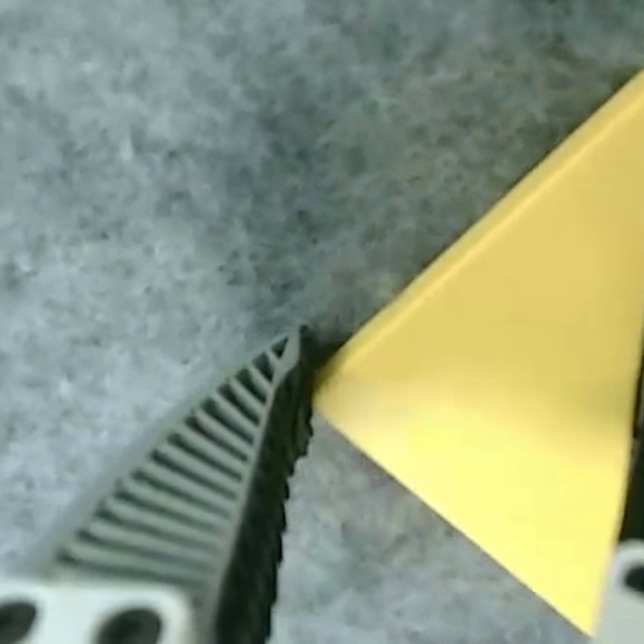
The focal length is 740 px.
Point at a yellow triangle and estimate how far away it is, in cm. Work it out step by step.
Location: (487, 385)
Opposite edges: (375, 318), (641, 351)
Apparent span = sqrt((641 - 375)**2 + (351 - 318)**2) = 268 px
Physical span ~ 3.8 cm
Distance = focal length * physical span / apparent span = 740 * 3.8 / 268 = 10.5 cm
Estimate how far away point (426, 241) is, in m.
0.10
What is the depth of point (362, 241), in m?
0.10
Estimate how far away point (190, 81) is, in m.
0.09
